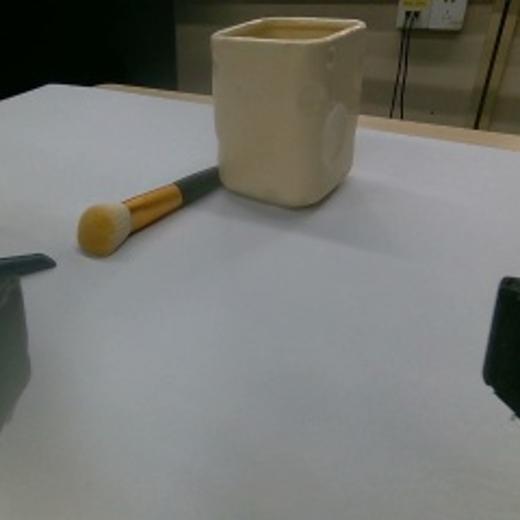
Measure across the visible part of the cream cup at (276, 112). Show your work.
True size ~ 9.6 cm
Endpoints: (215, 112), (358, 112)
Size in pixels = 358 - 215 = 143 px
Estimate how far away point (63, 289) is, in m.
0.266
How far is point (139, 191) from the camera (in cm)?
36.4
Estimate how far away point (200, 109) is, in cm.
53.0
